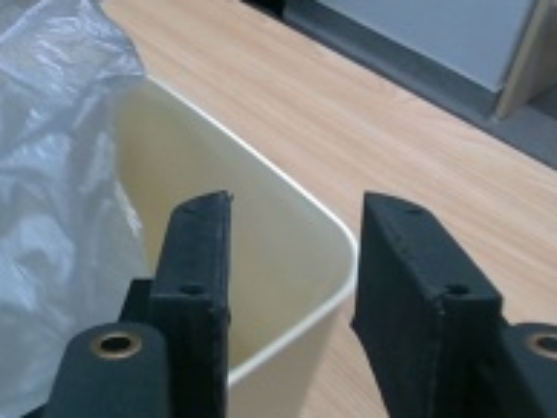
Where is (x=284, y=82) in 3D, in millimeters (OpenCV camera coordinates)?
(4, -111, 551)

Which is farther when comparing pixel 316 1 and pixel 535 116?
pixel 316 1

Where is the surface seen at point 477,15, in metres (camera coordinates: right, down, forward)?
(0.483, -0.472, 1.554)

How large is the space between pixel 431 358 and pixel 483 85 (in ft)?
5.485

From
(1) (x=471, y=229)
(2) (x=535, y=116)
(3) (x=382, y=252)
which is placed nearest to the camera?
(3) (x=382, y=252)

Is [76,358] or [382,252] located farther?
[382,252]

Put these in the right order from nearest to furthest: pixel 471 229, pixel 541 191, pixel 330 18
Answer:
pixel 471 229
pixel 541 191
pixel 330 18

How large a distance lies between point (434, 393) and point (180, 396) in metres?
0.030

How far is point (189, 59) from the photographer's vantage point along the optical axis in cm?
56.4

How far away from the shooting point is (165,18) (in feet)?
2.024

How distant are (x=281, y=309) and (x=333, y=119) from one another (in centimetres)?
28.8

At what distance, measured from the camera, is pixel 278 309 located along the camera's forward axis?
0.840ft

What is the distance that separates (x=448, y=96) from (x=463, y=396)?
169.0 centimetres

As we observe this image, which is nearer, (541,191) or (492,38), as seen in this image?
(541,191)

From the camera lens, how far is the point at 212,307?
0.240 ft

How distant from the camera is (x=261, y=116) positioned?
0.507 m

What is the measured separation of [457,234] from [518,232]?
0.148 feet

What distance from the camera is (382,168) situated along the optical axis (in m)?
0.475

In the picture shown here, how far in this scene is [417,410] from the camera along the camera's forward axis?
78mm

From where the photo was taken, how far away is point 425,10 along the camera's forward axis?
64.77 inches

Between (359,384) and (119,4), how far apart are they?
471 millimetres

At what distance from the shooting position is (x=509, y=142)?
1.581 meters

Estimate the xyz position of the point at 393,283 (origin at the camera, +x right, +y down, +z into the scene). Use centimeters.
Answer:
(1.6, 1.0, 8.6)
